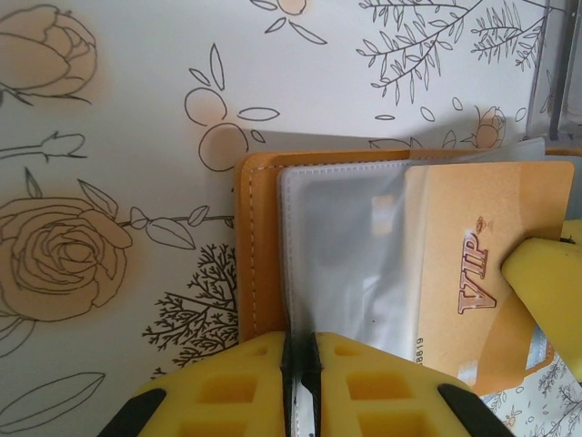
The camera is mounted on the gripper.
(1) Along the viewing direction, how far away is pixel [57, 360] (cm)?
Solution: 7.4cm
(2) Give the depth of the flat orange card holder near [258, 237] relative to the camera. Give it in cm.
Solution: 9.0cm
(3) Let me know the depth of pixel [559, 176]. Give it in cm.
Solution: 10.9cm
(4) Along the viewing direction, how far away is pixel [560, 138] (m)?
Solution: 0.153m
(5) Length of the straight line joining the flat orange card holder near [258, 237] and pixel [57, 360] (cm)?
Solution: 5.1cm
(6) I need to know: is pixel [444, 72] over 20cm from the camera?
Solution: Nope
